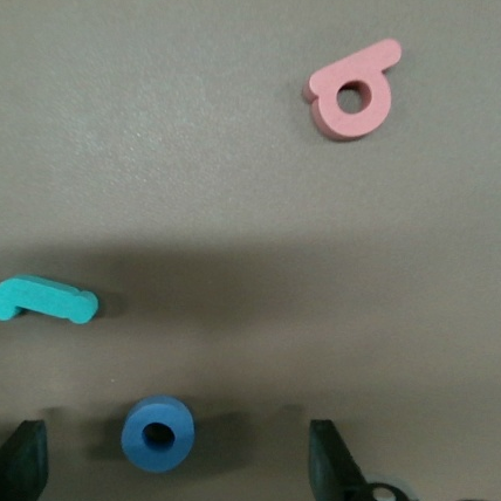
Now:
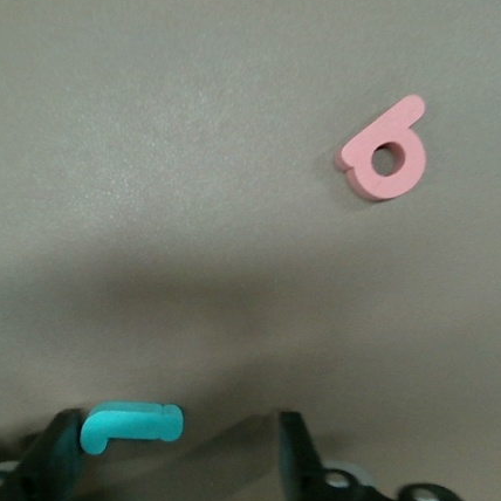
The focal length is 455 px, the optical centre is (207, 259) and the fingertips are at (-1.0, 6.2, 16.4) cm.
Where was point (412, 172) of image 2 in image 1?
[375, 116]
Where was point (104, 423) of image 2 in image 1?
[15, 290]
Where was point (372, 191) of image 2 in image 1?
[333, 127]
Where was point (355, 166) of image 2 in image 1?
[319, 97]
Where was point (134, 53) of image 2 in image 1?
out of view
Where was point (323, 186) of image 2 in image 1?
[284, 113]
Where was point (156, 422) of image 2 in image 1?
[68, 302]
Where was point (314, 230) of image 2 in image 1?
[267, 153]
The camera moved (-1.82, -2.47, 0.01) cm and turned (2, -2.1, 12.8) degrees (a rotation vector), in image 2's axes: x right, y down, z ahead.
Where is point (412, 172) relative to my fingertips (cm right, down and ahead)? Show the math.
In image 1: (375, 116)
Lens distortion: small
Corrected for the turn = (375, 116) rotated by (-2, 2.1, -12.8) degrees = (358, 96)
Parallax in y = 96 − 172 = -76 px
Pixels from centre = 96 − 259 = -163 px
Depth = (focal length × move down − pixels from centre × move ahead) / parallax = (455 × (-2.47) − (-163) × 0.01) / (-76) = (-1123.85 − (-1.63)) / (-76) = -1122.22 / (-76) = 14.8 cm
Right of the camera = (x − centre x) × depth / focal length = (412 − 207) × 14.8 / 455 = 6.7 cm
Down from the camera = (y − centre y) × depth / focal length = (172 − 259) × 14.8 / 455 = -2.8 cm
From the fingertips = (right, down, depth) − fingertips = (6.7, -2.8, 14.8) − (-1.0, 6.2, 16.4) = (7.7, -9.0, -1.6) cm
Between the fingers? no
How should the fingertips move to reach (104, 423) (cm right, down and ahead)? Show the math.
In image 1: (15, 290)
Lens distortion: small
Corrected for the turn = (15, 290) rotated by (-2, 2.1, -12.8) degrees = (47, 345)
Parallax in y = 345 − 423 = -78 px
Pixels from centre = 345 − 259 = 86 px
Depth = (focal length × move down − pixels from centre × move ahead) / parallax = (455 × (-2.47) − 86 × 0.01) / (-78) = (-1123.85 − 0.86) / (-78) = -1124.71 / (-78) = 14.4 cm
Right of the camera = (x − centre x) × depth / focal length = (104 − 207) × 14.4 / 455 = -3.3 cm
Down from the camera = (y − centre y) × depth / focal length = (423 − 259) × 14.4 / 455 = 5.2 cm
From the fingertips = (right, down, depth) − fingertips = (-3.3, 5.2, 14.4) − (-1.0, 6.2, 16.4) = (-2.3, -1.0, -2.0) cm
Between the fingers? maybe
